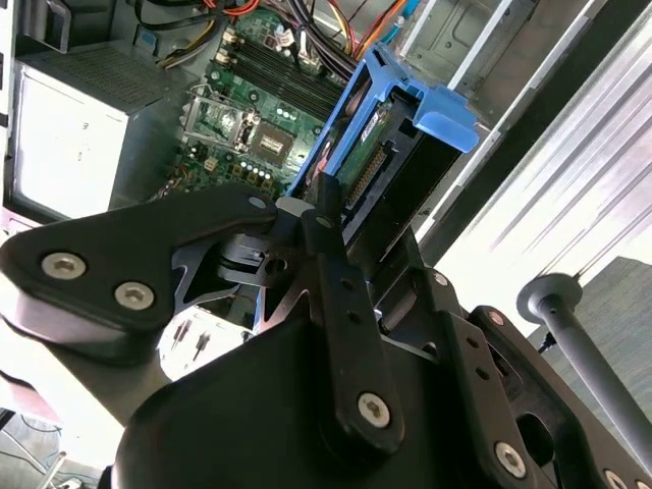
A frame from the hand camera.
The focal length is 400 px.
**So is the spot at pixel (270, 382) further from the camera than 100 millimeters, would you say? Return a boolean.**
False

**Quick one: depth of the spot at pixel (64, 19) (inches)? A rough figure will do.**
I'd estimate 10 inches.

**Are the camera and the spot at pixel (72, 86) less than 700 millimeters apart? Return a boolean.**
True

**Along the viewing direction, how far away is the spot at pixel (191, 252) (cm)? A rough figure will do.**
It's 9 centimeters away.

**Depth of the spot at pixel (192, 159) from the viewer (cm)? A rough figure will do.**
46 centimeters, roughly.

